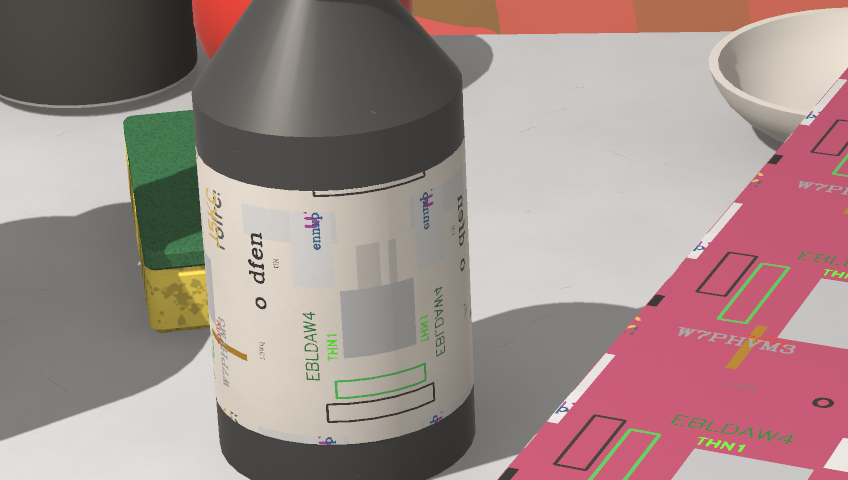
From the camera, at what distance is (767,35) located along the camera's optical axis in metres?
0.950

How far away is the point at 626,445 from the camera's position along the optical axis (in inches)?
24.66

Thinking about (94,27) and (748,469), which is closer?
(748,469)

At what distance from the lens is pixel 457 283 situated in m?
0.723

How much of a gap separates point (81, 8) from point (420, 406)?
0.900ft

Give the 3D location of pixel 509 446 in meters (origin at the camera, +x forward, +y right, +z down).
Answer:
(0.747, 0.022, 0.053)

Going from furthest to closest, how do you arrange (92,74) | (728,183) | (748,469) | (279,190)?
(92,74) > (728,183) > (279,190) > (748,469)

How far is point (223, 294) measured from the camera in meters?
0.719

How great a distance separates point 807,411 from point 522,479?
6.9 centimetres

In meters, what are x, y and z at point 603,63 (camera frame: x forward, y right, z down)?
(0.988, 0.061, -0.060)

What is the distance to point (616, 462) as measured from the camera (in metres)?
0.620

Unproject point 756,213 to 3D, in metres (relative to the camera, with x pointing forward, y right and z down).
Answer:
(0.733, 0.084, -0.007)

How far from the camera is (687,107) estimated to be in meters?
0.949

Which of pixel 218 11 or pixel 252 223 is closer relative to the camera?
pixel 252 223

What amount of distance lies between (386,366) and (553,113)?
25.2cm

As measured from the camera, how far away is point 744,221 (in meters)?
0.729

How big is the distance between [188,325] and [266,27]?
0.142m

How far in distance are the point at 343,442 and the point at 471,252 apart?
0.146 metres

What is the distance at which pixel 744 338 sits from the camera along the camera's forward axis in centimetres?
67.0

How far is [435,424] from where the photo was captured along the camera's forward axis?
0.729 meters

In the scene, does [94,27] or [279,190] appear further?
[94,27]

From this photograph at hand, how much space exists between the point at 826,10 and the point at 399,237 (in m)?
0.301

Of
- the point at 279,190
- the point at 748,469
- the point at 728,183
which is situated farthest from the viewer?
the point at 728,183
